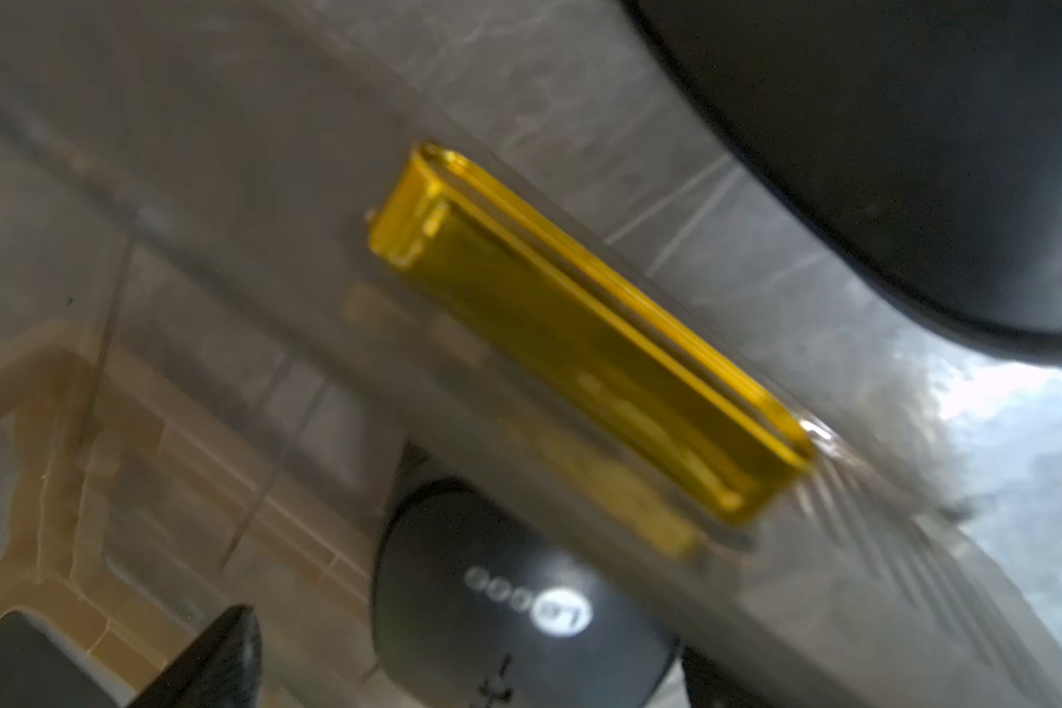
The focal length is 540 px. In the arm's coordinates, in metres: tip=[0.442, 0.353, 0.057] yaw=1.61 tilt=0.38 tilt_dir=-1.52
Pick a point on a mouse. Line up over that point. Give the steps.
Mouse: at (943, 39)
Going straight down, the gripper lands at: (542, 467)
Gap right in the image ≈ 0.044 m
Gap up in the image ≈ 0.088 m
Image right, in the arm's axes = (cos(yaw), sin(yaw)) = (cos(1.61), sin(1.61)) = (-0.039, 0.999)
Image up, in the arm's axes = (-sin(yaw), cos(yaw)) = (-0.999, -0.039)
Move = gap right * image right + gap up * image up = 0.044 * (-0.039, 0.999) + 0.088 * (-0.999, -0.039) = (-0.090, 0.041) m
Target = tip + move = (0.442, 0.353) + (-0.090, 0.041) = (0.352, 0.394) m
Distance to move = sqrt((-0.090)^2 + 0.041^2) = 0.099 m
Lined up to begin with (within 0.02 m)? 0.099 >= 0.02, so no
